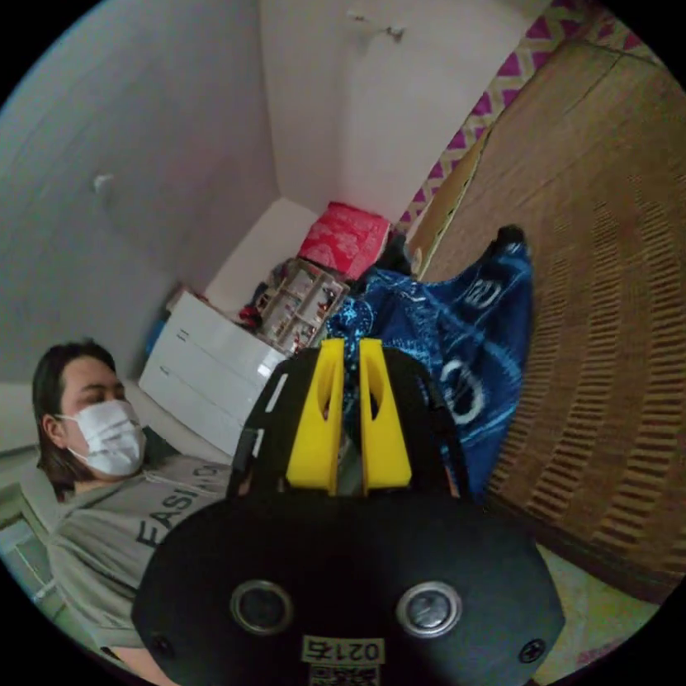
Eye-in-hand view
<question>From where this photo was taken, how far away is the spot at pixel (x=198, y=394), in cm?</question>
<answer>around 283.4 cm</answer>
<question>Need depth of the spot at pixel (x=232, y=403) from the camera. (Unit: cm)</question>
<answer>around 287.6 cm</answer>
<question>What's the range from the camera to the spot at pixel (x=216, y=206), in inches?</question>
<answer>around 107.3 in</answer>
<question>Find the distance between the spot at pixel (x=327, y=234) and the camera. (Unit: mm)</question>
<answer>around 3262 mm</answer>
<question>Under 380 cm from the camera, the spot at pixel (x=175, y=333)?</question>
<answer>yes</answer>
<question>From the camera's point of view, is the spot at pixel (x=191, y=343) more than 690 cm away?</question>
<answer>no</answer>
